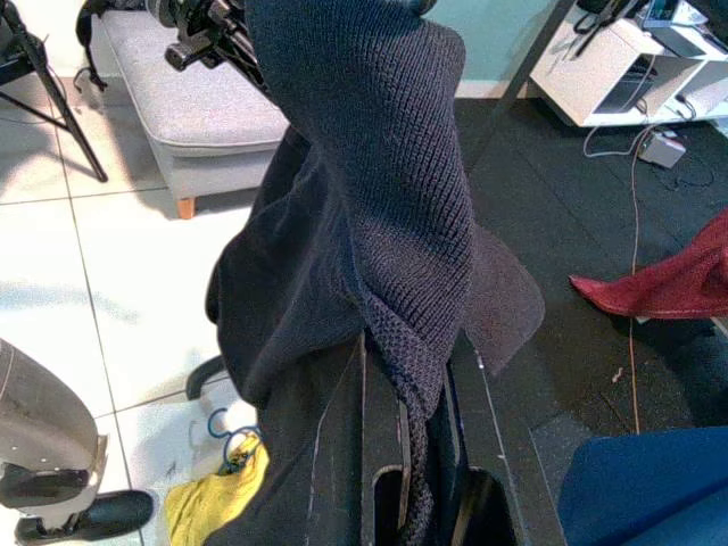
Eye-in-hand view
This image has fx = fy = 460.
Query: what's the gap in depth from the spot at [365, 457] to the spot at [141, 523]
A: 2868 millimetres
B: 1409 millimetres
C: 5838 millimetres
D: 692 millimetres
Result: D: 692 millimetres
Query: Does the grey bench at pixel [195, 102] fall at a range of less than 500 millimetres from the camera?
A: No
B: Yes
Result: A: No
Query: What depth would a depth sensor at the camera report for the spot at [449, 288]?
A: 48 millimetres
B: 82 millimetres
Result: B: 82 millimetres
